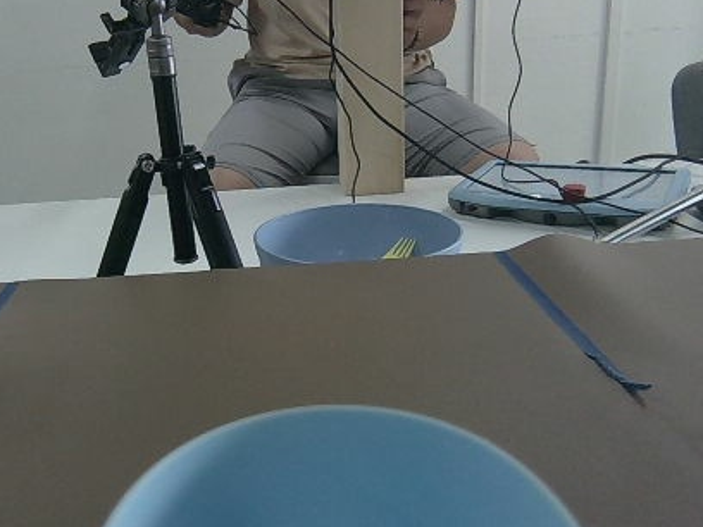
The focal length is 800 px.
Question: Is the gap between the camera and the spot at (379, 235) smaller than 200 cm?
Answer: Yep.

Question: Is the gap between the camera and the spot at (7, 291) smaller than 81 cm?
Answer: Yep.

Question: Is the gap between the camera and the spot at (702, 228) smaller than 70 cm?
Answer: Nope.

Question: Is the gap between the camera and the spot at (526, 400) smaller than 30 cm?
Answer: Nope.

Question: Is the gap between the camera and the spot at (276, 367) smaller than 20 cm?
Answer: Nope.

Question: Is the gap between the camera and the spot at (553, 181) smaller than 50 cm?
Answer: Nope.

